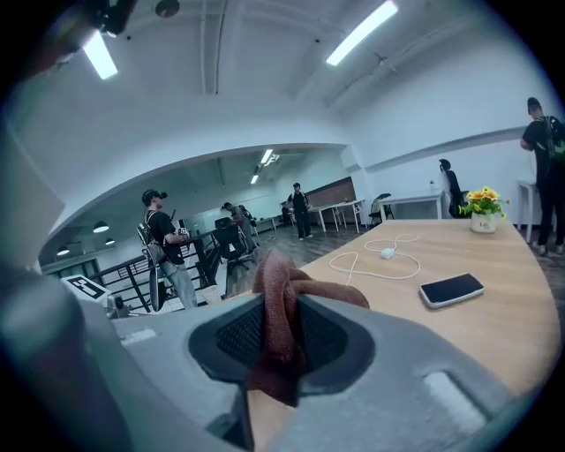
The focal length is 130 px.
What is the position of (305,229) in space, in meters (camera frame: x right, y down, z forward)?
(0.624, 0.090, 3.910)

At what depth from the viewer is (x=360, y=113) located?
2196mm

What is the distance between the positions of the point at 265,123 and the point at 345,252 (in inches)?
96.71

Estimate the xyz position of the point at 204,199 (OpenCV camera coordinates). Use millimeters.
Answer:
(-3155, -1108, 4775)

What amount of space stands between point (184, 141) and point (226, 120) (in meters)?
0.748

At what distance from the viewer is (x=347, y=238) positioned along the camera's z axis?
2788 mm

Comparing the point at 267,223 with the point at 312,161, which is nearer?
the point at 312,161

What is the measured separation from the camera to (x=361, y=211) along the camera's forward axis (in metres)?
3.074

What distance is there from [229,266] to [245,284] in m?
1.210

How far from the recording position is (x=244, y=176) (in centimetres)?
519.8

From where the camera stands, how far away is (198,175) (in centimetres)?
461.1

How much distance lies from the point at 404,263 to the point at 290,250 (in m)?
2.911

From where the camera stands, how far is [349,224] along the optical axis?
3773 millimetres

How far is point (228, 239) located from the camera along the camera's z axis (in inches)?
99.19

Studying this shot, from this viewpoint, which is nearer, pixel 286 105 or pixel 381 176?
pixel 286 105

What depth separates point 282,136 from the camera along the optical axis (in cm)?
209.3

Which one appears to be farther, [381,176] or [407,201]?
[381,176]
